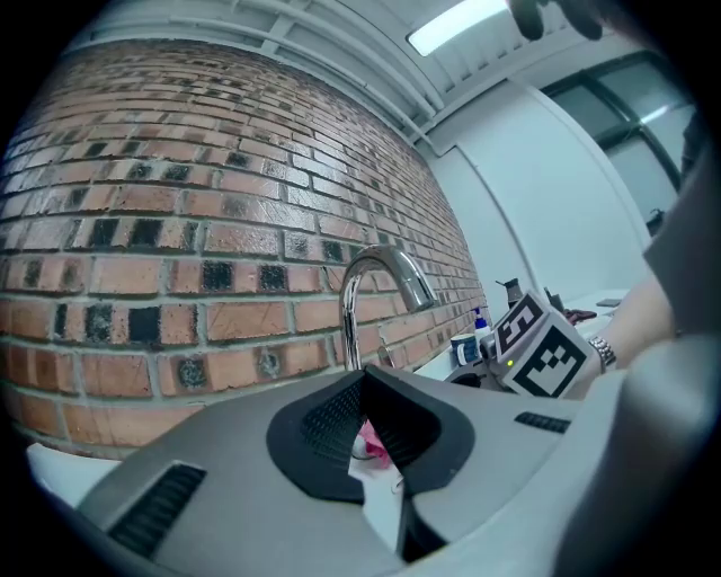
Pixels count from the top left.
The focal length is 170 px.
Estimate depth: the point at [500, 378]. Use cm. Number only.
11.9

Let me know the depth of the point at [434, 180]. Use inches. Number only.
54.6

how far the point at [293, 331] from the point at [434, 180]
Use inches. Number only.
68.8

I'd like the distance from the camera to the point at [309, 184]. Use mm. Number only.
346

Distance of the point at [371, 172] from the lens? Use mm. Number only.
566

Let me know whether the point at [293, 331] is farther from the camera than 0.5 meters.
No

